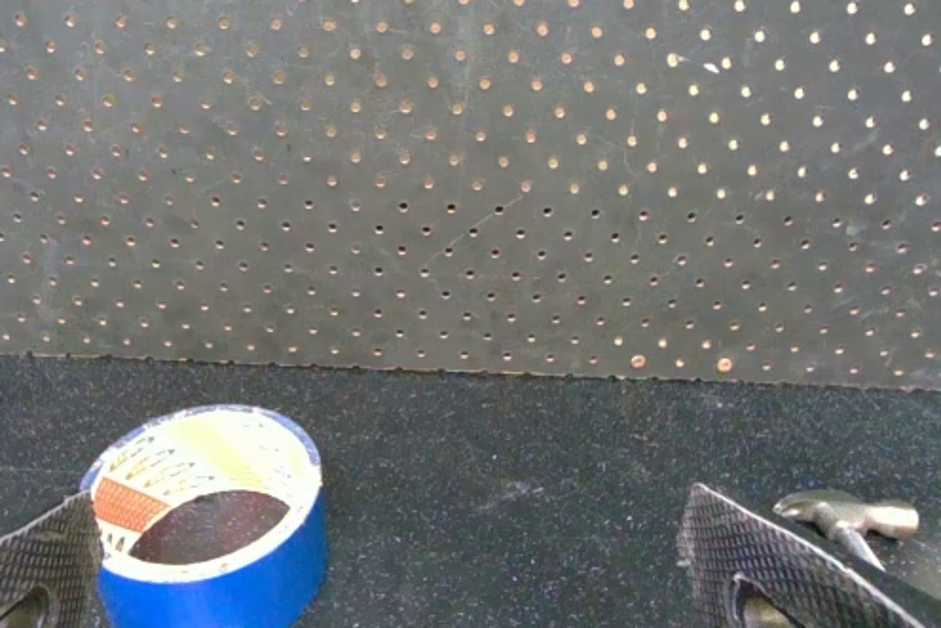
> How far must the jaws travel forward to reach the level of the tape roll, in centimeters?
roughly 14.3 cm
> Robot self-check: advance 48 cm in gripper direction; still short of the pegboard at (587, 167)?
no
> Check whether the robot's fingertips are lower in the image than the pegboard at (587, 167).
yes
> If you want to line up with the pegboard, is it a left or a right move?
right
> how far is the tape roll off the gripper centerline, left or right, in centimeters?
8.5 cm left
